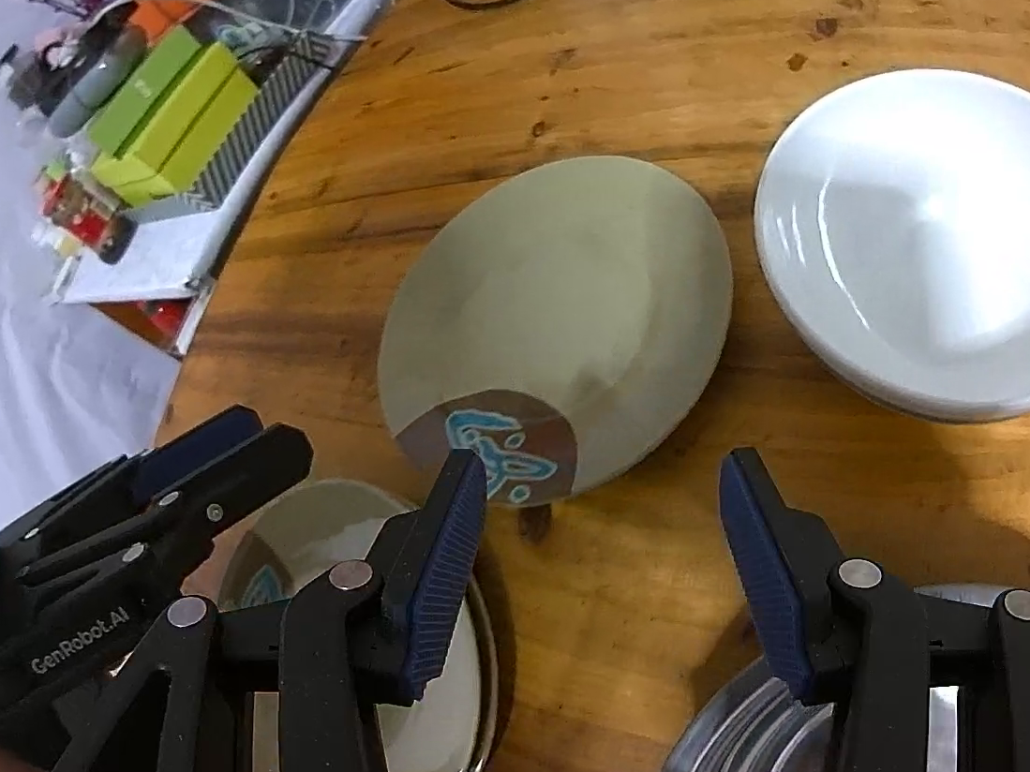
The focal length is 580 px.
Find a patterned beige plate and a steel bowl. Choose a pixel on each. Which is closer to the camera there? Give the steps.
Patterned beige plate: pixel (553, 315), depth ≈ 22.5 cm
Steel bowl: pixel (748, 764), depth ≈ 11.1 cm
Depths: 11.1 < 22.5
Closer to the camera: steel bowl
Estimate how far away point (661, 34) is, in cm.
30.9
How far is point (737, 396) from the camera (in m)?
0.190
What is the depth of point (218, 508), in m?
0.126
